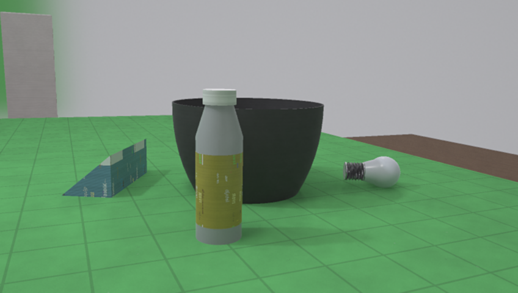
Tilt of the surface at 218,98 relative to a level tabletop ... 90°
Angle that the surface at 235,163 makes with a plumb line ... 0°
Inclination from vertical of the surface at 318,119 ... 3°
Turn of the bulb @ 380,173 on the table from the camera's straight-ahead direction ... 88°
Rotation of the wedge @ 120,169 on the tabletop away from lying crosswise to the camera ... 86°
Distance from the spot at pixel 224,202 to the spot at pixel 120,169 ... 22.3 centimetres
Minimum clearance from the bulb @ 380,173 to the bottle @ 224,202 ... 21.8 centimetres
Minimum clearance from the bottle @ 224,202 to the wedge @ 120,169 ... 16.1 centimetres
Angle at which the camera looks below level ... 10°
